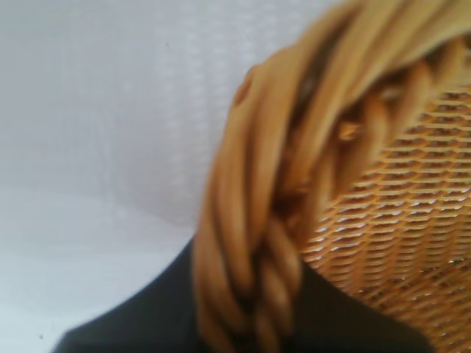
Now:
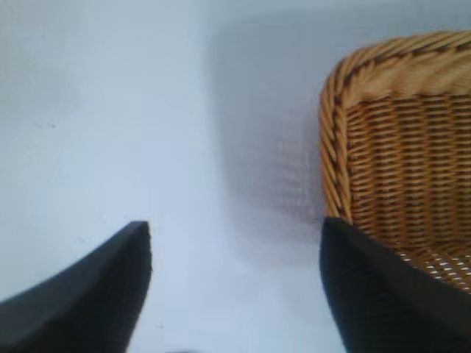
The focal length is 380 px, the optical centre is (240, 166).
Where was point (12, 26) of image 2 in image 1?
out of view
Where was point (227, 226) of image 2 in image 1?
out of view
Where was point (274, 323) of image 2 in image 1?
out of view
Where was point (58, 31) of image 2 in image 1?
out of view
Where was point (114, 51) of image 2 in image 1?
out of view
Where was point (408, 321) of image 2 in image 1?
on the gripper
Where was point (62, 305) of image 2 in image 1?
on the gripper
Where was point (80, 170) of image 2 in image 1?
out of view
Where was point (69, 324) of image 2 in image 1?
on the gripper
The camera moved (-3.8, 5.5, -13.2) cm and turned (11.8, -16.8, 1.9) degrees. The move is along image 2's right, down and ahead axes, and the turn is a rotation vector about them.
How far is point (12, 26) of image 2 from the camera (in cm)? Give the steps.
Match in image 1: out of view, so can't triangulate
Depth ~ 24.2 cm
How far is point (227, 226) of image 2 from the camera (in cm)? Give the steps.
Match in image 1: out of view, so can't triangulate
Depth ~ 26.9 cm
